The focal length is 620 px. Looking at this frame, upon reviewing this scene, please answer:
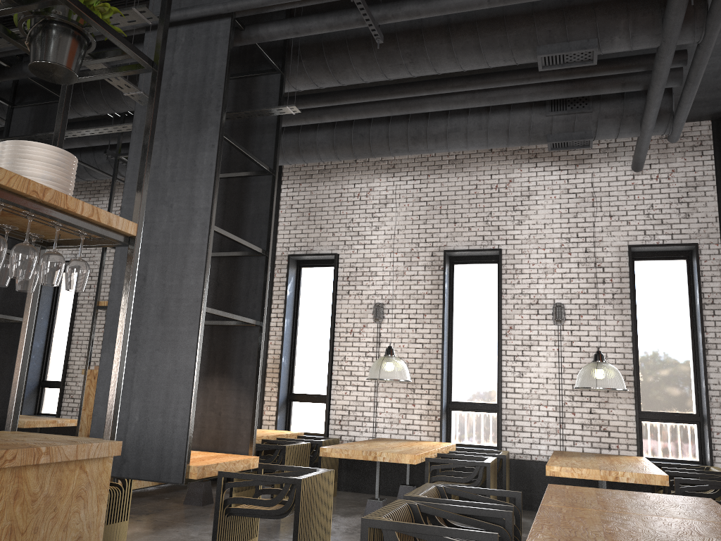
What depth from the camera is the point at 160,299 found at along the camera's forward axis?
4653 millimetres

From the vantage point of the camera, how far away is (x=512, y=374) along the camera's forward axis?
8192 millimetres

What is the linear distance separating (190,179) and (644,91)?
195 inches

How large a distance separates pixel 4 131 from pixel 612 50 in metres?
6.36

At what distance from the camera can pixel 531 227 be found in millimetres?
8541

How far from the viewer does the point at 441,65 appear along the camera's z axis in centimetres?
576

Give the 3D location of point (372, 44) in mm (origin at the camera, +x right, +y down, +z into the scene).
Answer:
(114, -1980, 5787)

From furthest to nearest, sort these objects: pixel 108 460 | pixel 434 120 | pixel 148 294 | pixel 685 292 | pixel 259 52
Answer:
pixel 685 292 → pixel 434 120 → pixel 259 52 → pixel 148 294 → pixel 108 460

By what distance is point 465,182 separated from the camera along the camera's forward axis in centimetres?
900

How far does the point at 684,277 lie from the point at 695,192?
1.09m

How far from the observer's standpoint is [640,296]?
26.9ft

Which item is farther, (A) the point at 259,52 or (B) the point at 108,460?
(A) the point at 259,52

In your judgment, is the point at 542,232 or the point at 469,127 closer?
the point at 469,127

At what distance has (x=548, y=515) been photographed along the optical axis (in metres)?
3.08

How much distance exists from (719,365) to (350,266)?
4939mm

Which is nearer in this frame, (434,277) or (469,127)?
(469,127)

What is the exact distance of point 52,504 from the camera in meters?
2.41

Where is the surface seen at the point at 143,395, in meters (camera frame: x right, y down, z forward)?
(-1.57, 1.00, 4.52)

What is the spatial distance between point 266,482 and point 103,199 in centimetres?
827

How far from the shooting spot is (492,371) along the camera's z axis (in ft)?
28.2

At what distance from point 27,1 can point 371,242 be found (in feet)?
22.4

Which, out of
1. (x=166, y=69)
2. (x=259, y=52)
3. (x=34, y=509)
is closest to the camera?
(x=34, y=509)

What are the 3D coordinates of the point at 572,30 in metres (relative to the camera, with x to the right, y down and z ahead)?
(1.78, -1.91, 5.26)
